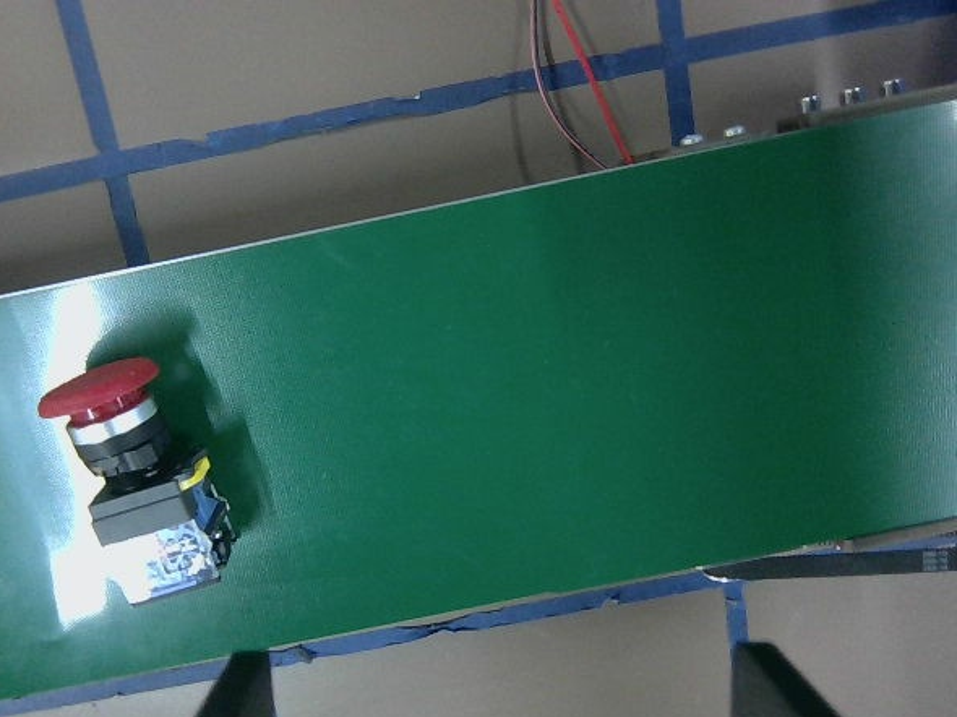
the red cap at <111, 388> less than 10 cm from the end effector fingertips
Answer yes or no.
no
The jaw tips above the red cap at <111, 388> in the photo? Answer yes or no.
no
